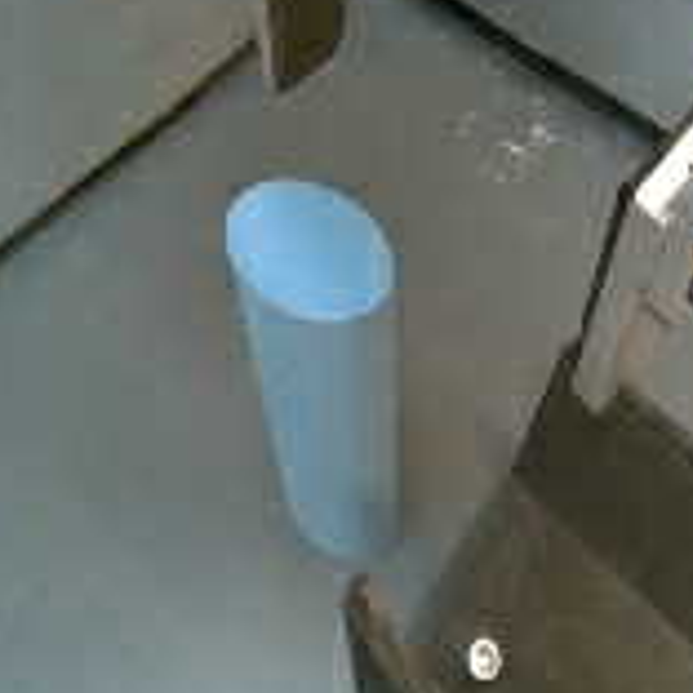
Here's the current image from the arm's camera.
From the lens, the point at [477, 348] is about 26.6 centimetres away.
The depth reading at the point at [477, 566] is 22.1 centimetres.
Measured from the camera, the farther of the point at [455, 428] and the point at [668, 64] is the point at [668, 64].
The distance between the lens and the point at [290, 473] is 20.6 centimetres.
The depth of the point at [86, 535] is 24.4 centimetres.
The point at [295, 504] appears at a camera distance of 22.2 centimetres.
